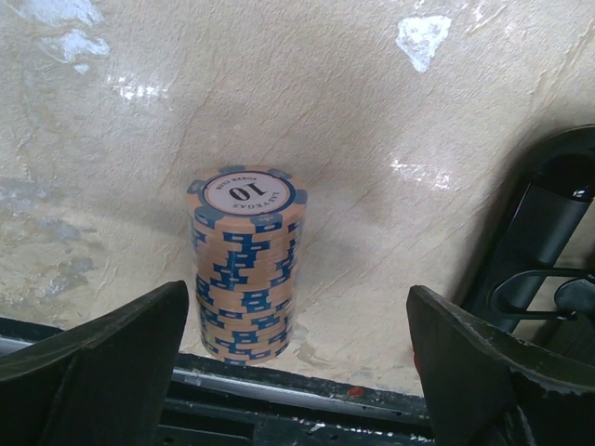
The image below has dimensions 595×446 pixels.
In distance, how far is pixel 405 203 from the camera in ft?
0.533

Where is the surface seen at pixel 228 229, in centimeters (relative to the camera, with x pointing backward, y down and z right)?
(-12.0, 0.2, -2.0)

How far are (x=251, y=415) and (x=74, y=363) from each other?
0.189 m

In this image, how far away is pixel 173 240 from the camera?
0.560ft

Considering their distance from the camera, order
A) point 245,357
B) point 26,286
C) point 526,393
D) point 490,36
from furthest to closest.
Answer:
point 26,286 → point 245,357 → point 490,36 → point 526,393

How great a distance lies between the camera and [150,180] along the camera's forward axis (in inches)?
6.08

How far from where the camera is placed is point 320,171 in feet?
0.502

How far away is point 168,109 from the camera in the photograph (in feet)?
0.455

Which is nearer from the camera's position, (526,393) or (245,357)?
(526,393)

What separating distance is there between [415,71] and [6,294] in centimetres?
19.8

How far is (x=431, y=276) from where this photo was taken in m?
0.186

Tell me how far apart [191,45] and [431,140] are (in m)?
0.089

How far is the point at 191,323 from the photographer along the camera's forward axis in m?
0.202

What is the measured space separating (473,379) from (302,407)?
7.73 inches

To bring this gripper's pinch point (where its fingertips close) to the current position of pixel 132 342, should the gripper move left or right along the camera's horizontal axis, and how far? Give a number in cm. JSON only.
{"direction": "left", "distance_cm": 4.3}

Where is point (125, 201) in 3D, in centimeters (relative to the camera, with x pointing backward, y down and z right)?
(-15.9, -0.9, -6.7)

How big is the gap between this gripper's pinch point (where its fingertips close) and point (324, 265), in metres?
0.035

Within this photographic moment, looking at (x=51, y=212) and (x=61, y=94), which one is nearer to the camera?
(x=61, y=94)

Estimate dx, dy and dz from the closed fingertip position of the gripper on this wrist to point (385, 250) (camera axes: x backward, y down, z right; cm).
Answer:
(-2.8, -1.3, 3.9)

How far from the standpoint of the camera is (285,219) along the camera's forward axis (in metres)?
0.123

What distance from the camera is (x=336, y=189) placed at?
0.158 meters

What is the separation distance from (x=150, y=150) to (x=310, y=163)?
0.058 meters

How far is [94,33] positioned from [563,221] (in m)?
0.170

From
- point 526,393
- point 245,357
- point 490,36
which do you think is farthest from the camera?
point 245,357

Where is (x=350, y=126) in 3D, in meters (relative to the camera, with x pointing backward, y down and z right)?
(-0.143, -0.034, 0.019)

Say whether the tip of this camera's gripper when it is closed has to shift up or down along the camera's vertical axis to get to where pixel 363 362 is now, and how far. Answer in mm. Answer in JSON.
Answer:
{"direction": "down", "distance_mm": 54}
